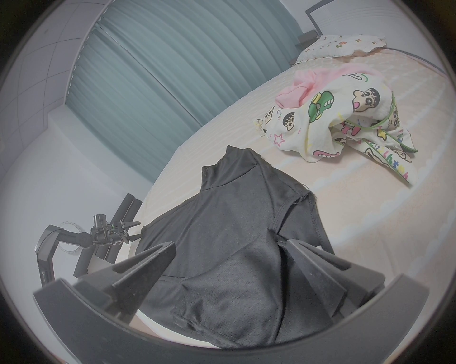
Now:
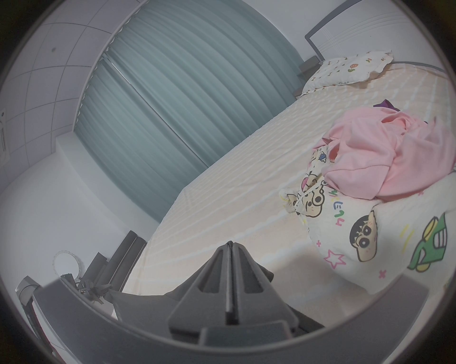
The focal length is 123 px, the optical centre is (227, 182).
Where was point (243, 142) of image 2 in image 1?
[236, 102]
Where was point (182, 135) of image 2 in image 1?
[178, 96]
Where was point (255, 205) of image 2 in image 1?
[239, 137]
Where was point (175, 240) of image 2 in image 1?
[175, 178]
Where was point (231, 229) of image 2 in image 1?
[221, 154]
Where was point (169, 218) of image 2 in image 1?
[167, 170]
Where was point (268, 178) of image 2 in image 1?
[251, 121]
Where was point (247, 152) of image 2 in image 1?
[238, 109]
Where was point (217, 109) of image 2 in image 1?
[213, 71]
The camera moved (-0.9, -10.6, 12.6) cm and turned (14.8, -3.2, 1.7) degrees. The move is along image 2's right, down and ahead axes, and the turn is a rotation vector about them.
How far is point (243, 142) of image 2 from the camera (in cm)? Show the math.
Match in image 1: (236, 102)
Lens distortion: too large to triangulate
Depth ≈ 102.6 cm
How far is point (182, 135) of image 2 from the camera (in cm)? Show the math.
Match in image 1: (178, 96)
Lens distortion: too large to triangulate
Depth ≈ 137.7 cm
